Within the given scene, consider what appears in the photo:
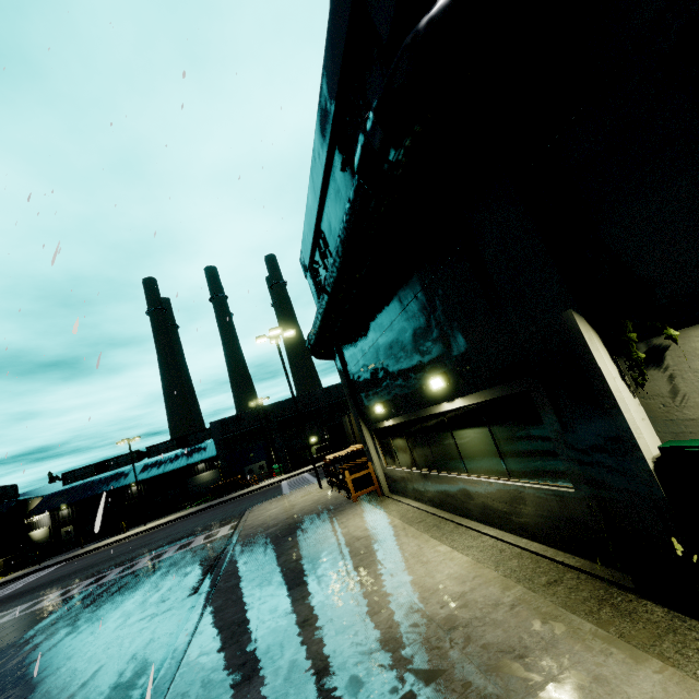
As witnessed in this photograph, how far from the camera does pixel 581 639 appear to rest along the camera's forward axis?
3541 millimetres

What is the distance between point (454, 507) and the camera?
8.52 meters

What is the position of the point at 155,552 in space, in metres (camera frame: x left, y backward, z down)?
(11.24, -20.27, 11.75)

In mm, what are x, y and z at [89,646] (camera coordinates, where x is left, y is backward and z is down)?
(6667, -8945, 7590)

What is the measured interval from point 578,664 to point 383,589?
3333 mm

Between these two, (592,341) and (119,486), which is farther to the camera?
(119,486)

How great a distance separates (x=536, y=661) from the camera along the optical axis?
347cm

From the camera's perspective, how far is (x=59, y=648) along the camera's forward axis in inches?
376

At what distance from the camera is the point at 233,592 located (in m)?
8.37

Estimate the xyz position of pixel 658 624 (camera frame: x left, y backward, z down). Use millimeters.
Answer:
(-3169, -3590, 2821)

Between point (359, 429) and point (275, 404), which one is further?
point (275, 404)

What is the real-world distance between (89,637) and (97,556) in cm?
2446

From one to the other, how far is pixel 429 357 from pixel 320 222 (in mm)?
7369

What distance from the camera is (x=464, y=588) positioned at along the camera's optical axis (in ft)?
17.0

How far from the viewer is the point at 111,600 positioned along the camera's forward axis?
12766 mm

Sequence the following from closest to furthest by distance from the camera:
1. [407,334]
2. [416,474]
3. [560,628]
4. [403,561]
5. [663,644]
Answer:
[663,644] → [560,628] → [403,561] → [407,334] → [416,474]

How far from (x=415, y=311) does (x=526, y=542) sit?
4.80 metres

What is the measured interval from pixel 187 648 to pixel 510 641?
5730 millimetres

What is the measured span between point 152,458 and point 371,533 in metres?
58.9

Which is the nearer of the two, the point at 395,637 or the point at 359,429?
the point at 395,637

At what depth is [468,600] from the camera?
4852 mm

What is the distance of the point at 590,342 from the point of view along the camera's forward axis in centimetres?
382

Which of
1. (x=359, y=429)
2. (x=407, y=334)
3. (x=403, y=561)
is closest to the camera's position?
(x=403, y=561)
